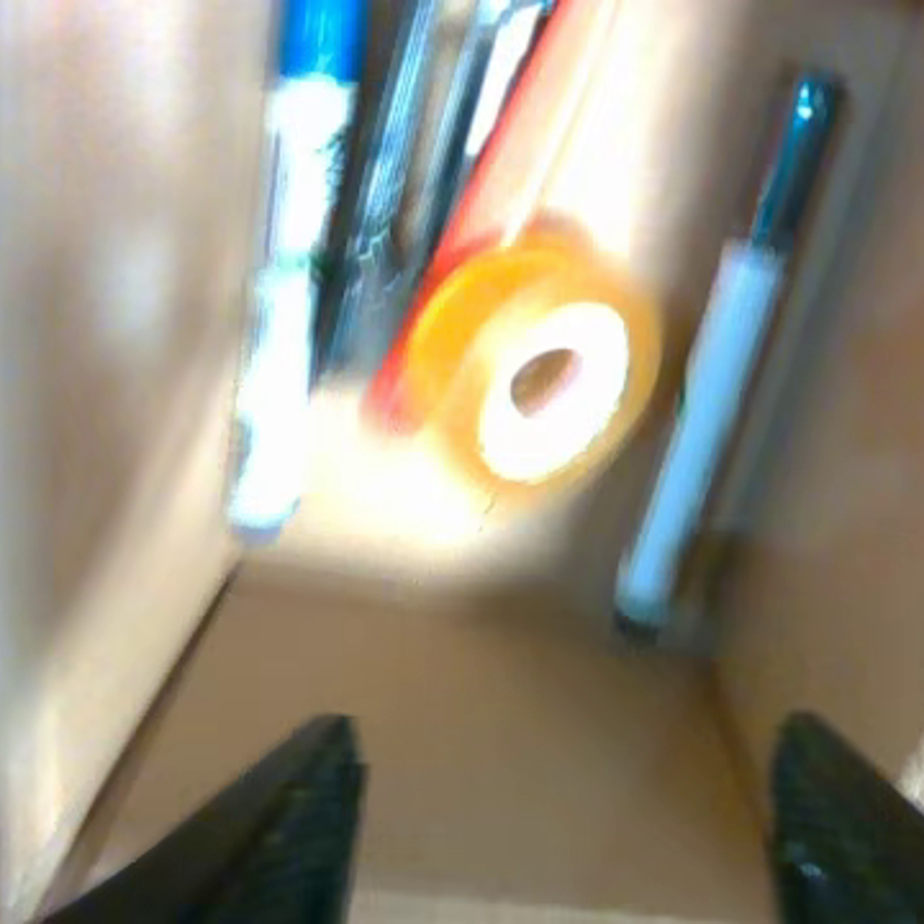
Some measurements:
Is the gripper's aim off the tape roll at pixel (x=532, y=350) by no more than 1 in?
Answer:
Yes.
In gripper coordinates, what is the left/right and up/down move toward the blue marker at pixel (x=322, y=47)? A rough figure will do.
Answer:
4 cm left and 7 cm up.
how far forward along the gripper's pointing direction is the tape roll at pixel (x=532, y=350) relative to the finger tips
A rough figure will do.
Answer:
10 cm.
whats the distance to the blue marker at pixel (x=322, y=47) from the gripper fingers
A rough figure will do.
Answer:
14 cm.
